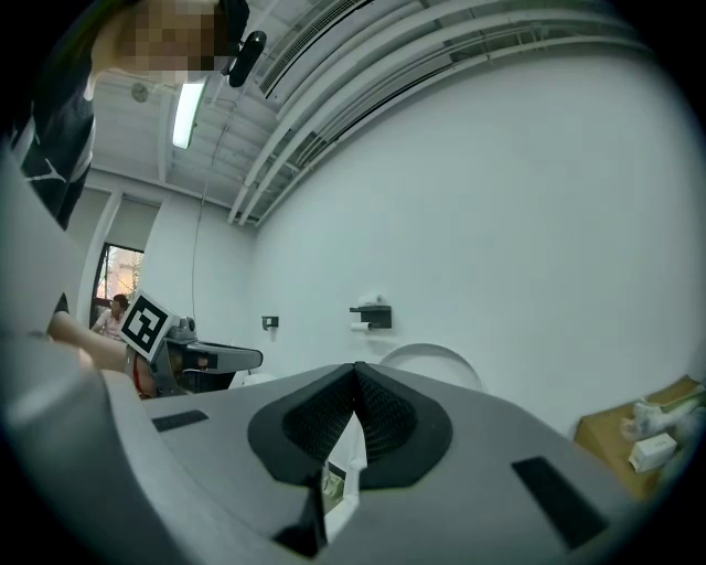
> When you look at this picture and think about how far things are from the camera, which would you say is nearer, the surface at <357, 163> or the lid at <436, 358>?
The lid at <436, 358>.
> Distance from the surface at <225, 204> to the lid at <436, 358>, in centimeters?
Around 293.8cm, point to point.
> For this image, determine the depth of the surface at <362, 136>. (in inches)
I'd estimate 43.9in.
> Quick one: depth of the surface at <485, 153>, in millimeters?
I'd estimate 508mm.
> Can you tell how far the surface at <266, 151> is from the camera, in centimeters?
It's roughly 121.6cm from the lens.
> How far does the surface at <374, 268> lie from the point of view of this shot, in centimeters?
It's 81.9cm away.
